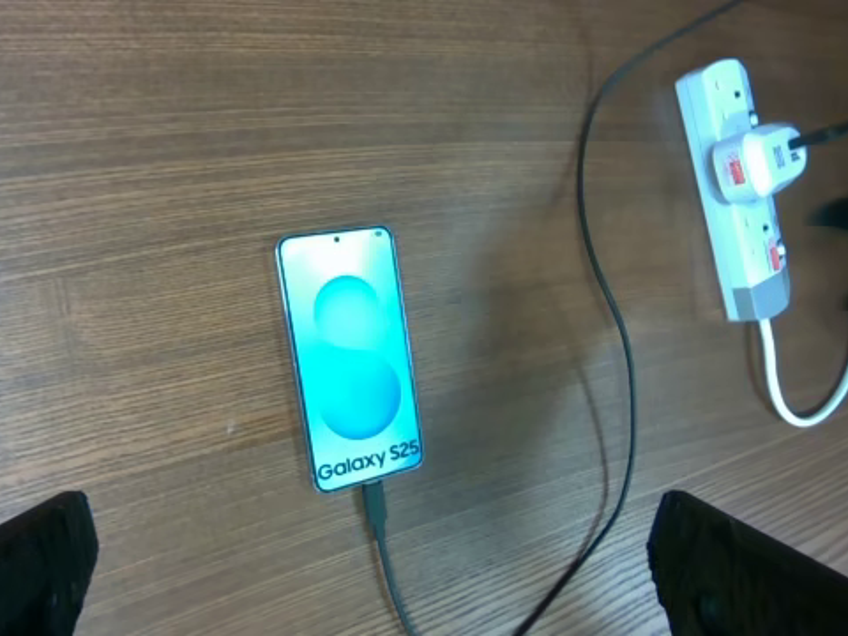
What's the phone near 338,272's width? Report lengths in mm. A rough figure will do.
68 mm
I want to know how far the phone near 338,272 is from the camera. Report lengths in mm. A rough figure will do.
325 mm
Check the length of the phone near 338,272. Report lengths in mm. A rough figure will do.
145 mm
